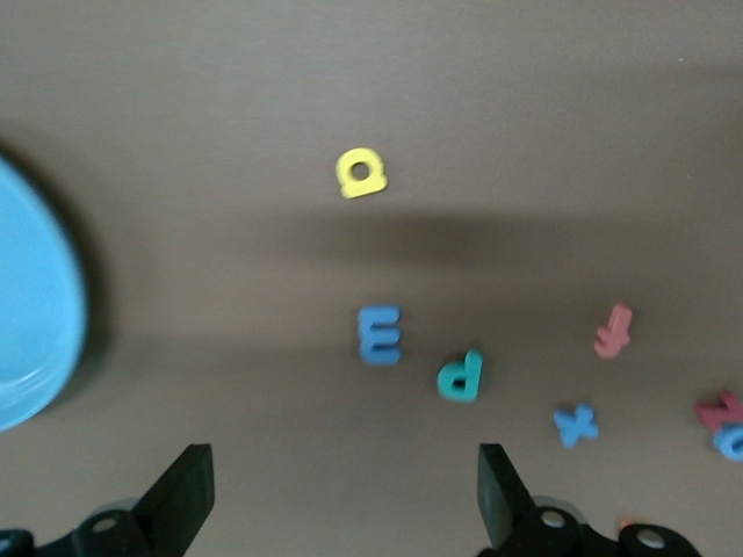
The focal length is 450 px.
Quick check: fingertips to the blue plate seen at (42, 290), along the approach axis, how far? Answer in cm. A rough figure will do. 10
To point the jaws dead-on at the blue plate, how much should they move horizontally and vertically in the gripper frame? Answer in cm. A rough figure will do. left: 19 / up: 5
